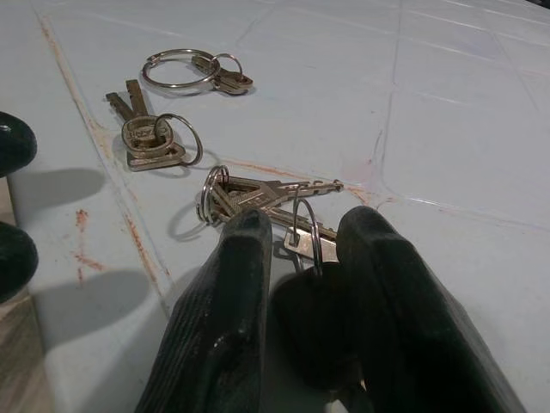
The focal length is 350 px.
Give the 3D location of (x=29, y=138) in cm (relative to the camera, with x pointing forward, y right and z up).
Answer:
(10.0, -7.1, 1.8)

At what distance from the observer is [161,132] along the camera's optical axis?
0.145 m

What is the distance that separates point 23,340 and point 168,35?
191 mm

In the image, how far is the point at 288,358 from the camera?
0.313 ft

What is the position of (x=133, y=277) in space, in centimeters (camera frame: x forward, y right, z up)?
(10.4, -4.2, -2.2)

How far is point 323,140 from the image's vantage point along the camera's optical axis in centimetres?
17.1

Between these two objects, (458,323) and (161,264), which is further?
(161,264)

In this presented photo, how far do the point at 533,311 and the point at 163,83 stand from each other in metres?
0.185

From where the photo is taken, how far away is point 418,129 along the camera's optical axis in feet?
0.643

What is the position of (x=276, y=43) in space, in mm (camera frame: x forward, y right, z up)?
(243, 1, 111)

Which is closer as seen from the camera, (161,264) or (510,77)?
(161,264)

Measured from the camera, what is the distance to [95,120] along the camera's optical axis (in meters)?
0.150

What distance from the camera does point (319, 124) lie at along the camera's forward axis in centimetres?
18.1

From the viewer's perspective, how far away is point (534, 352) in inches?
4.39

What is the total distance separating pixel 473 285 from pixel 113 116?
0.530 ft

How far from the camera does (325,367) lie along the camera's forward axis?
89mm

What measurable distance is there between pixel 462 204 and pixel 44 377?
0.535 feet

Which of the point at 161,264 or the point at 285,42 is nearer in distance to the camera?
the point at 161,264

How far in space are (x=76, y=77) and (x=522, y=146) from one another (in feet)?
0.812

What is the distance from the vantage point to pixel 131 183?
130 mm

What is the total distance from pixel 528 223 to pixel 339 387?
12.5 cm

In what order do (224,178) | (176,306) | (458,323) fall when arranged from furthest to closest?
(224,178) → (176,306) → (458,323)

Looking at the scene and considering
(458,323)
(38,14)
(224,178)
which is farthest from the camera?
(38,14)
